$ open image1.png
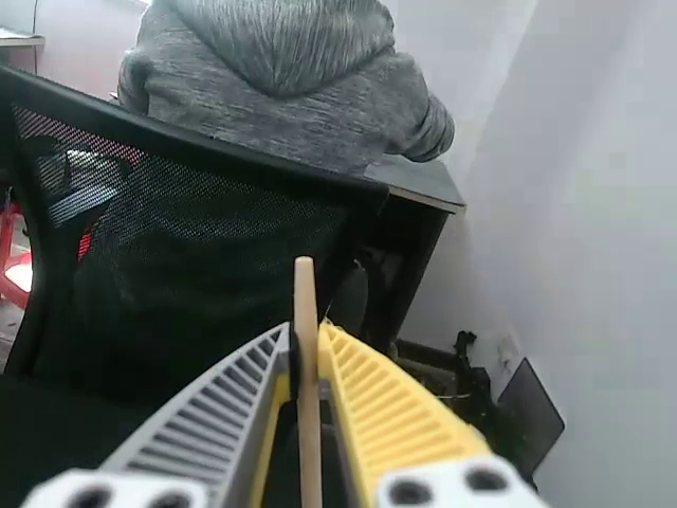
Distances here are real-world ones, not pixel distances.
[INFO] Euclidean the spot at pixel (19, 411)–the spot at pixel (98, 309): 23.0 centimetres
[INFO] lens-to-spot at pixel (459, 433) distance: 8.8 centimetres
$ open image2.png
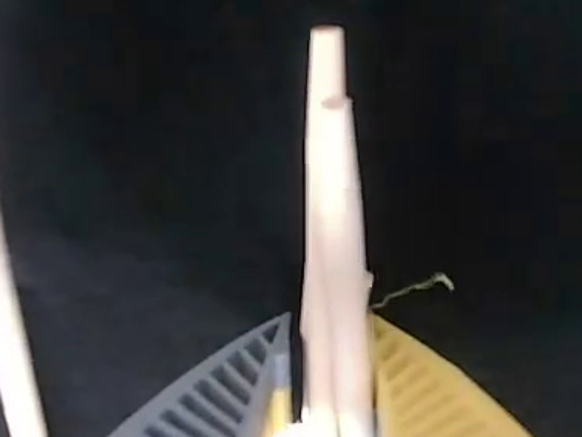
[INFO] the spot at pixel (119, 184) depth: 12.4 centimetres
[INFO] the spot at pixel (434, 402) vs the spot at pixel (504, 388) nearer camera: the spot at pixel (434, 402)
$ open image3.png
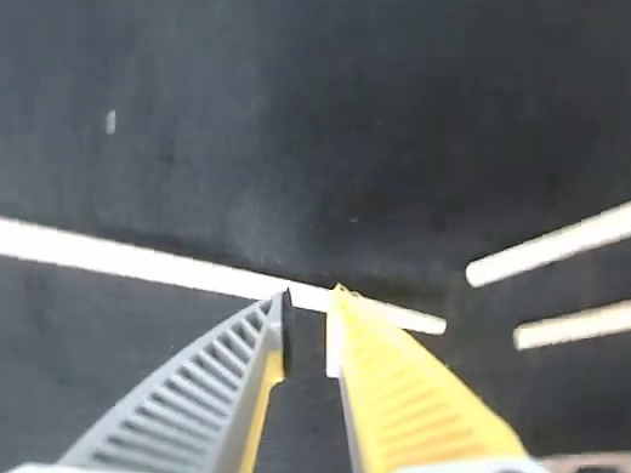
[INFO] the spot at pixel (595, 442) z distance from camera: 17.4 centimetres
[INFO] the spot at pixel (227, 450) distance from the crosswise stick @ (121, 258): 7.1 centimetres
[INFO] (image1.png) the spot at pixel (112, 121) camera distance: 49.7 centimetres
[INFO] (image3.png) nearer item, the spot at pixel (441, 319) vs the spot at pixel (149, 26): the spot at pixel (149, 26)
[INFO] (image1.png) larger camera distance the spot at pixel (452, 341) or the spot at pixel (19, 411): the spot at pixel (452, 341)
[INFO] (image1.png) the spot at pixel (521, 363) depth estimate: 127.3 centimetres
